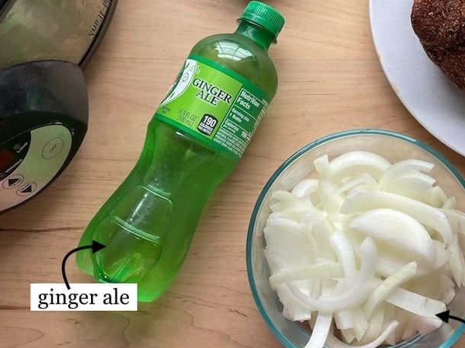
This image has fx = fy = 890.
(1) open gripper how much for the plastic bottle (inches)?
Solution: 2.6 in
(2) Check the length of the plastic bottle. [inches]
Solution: 9.0 in
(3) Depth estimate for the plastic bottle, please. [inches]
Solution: 25.8 in
